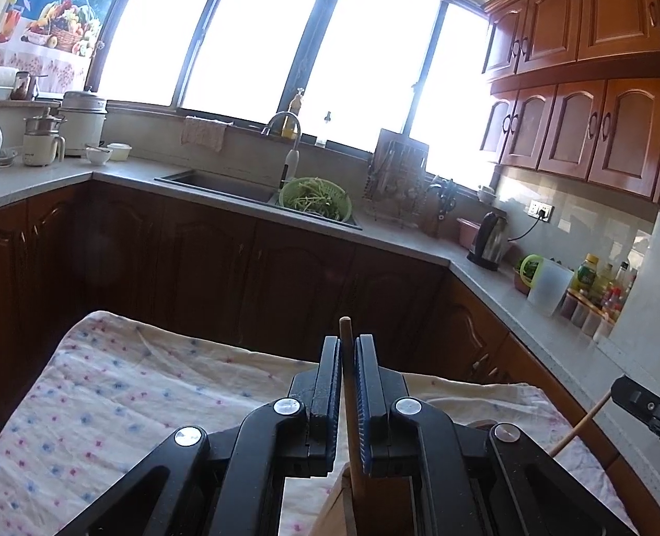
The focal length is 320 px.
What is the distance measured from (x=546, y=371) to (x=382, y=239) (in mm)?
723

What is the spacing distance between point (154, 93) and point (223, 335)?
1.45 meters

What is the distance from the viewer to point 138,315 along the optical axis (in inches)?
45.61

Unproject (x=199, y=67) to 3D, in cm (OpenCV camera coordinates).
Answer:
(-75.9, -113.9, 148.2)

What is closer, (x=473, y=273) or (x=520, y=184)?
(x=473, y=273)

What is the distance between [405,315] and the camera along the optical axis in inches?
48.12

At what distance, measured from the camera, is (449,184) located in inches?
56.69

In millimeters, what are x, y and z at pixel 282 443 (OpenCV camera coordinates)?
(-12, 43, 70)

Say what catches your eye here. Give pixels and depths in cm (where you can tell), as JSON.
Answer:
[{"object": "thin wooden chopstick", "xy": [355, 469]}, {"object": "grey counter", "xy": [402, 243], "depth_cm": 116.4}, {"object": "flowered cloth", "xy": [125, 391], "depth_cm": 29.3}, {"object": "green colander", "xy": [315, 199], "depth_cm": 130.7}]

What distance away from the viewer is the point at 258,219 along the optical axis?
3.480 ft

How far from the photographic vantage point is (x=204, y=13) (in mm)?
1331

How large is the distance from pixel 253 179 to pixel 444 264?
972 mm

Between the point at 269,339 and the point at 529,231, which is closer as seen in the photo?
the point at 269,339

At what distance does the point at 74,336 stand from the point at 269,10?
6.172 feet

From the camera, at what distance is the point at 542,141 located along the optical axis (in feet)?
3.43

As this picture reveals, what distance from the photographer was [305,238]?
1096 mm

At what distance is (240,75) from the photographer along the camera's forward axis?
1.52 m
